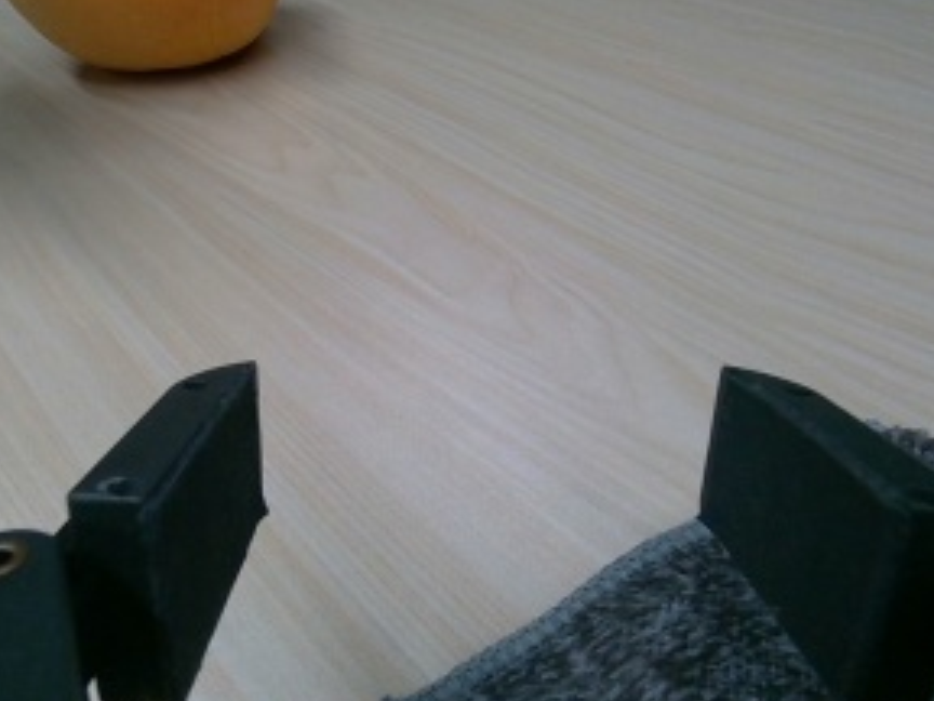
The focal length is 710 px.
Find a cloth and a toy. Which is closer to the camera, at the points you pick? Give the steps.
Cloth: pixel (637, 663), depth ≈ 13.0 cm
Toy: pixel (141, 8), depth ≈ 33.8 cm
Compare the depths: 13.0 < 33.8
Closer to the camera: cloth
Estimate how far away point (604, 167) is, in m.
0.291
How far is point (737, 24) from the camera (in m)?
0.385
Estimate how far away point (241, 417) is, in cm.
9.1
